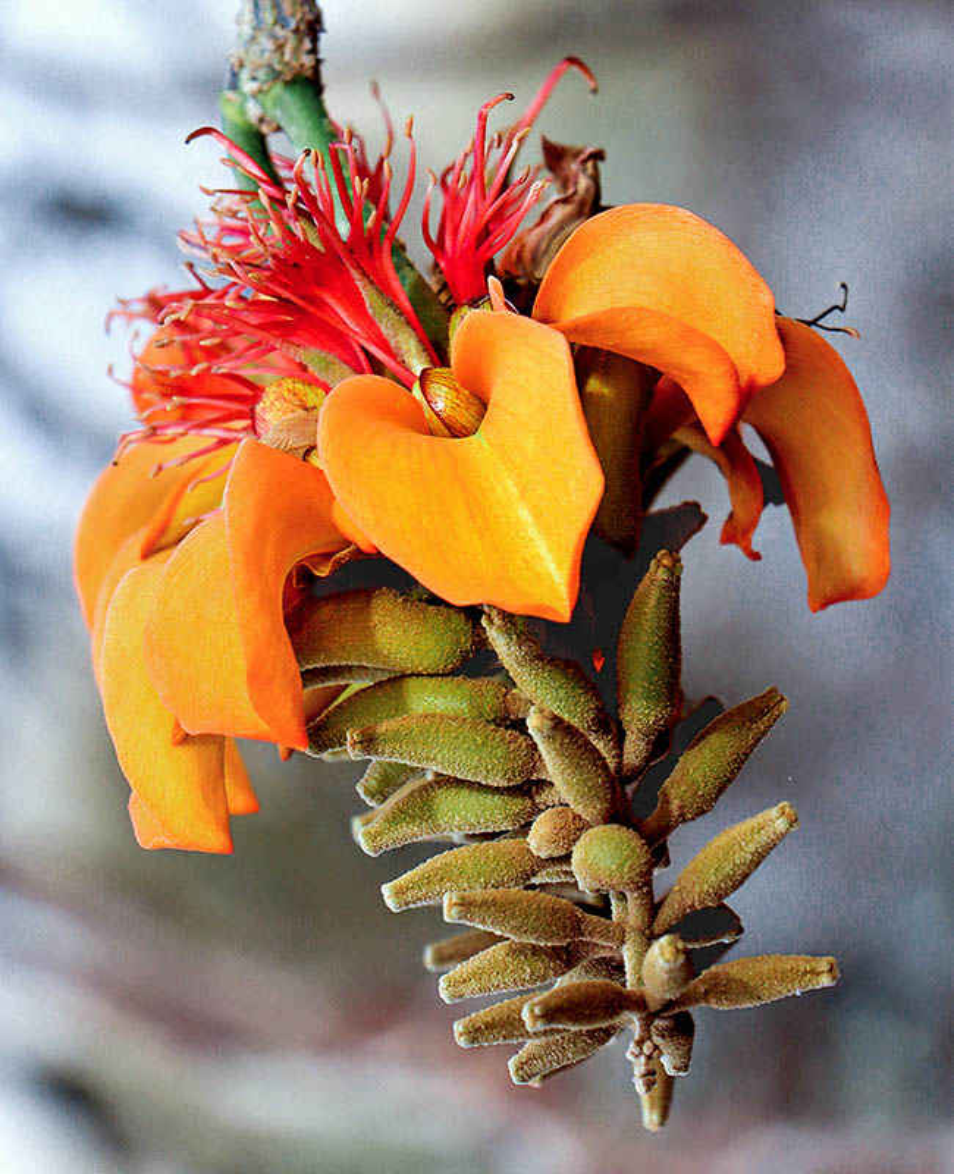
A grasp on the flower cluster near x=423, y=435 requires a jaw opening of about 4.0 inches.
Measured across, the cluster of buds near x=555, y=828 comes to 2.3 inches.
The orange flower near x=195, y=624 has a depth from the camera of 8.9 inches.
Straight-line distance, the cluster of buds near x=555, y=828 to the yellow-orange petal near x=477, y=479: 1.9 inches.
